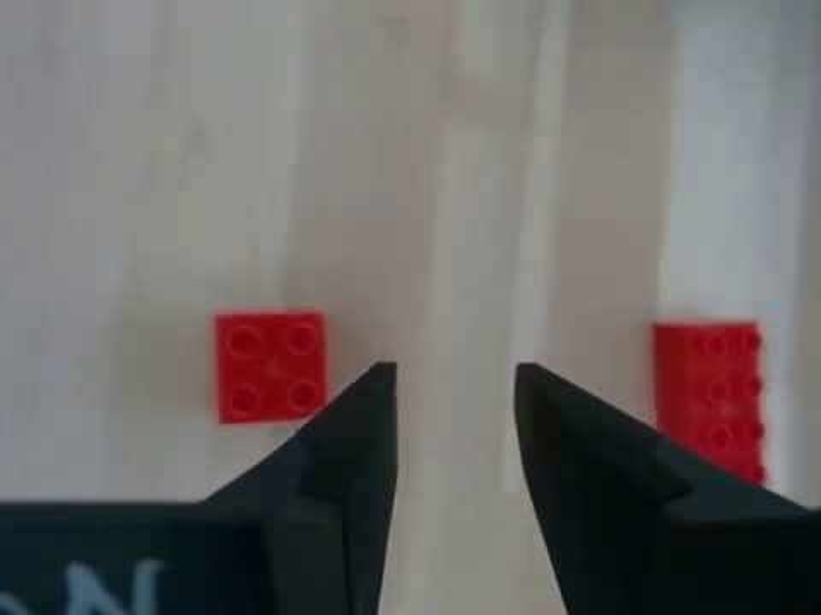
### In a pixel editor, which arrow, right or left, would you hold to drag a marker placed on the red square block at <271, 366> over to the red oblong block at <708, 402>?
right

### Taking error as where the robot ended minus where it should be, in image x increasing rightward: if it should be at the red oblong block at <708, 402> but ended at the red square block at <271, 366>, is the error positive or negative?
negative

